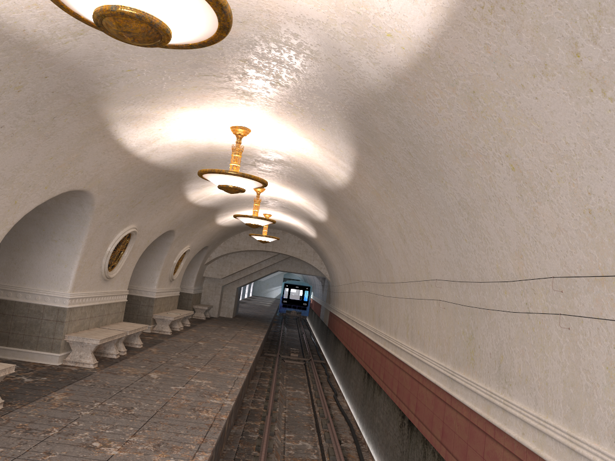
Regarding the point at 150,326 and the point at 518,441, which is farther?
the point at 150,326

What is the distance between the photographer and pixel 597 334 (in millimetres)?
3047

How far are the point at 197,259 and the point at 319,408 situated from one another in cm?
993

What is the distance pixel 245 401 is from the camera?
41.6ft

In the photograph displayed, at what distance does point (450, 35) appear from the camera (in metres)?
3.11

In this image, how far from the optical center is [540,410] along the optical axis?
3719mm

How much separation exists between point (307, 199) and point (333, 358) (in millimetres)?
9408

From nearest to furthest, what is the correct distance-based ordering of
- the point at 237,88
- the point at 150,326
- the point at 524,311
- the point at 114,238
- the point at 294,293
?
the point at 524,311 → the point at 237,88 → the point at 114,238 → the point at 150,326 → the point at 294,293

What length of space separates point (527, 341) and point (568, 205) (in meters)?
1.33

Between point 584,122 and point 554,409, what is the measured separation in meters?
1.97

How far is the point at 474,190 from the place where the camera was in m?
4.21

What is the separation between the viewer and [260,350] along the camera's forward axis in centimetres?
1592

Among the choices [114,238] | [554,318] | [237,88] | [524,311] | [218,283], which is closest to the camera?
[554,318]

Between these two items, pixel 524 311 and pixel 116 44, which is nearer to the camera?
pixel 524 311

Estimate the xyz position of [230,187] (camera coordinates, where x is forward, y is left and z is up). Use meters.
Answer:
(7.41, 1.07, 0.60)

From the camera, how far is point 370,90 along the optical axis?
458 centimetres

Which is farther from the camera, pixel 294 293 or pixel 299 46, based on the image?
pixel 294 293

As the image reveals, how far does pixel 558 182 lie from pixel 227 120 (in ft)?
16.8

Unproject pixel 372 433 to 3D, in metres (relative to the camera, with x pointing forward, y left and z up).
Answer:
(10.19, -1.25, -3.88)

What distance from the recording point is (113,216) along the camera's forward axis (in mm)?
9645

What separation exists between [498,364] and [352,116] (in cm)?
273

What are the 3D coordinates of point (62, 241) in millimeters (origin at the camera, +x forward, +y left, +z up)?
(9117, 4199, -180)

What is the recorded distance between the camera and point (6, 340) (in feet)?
29.7
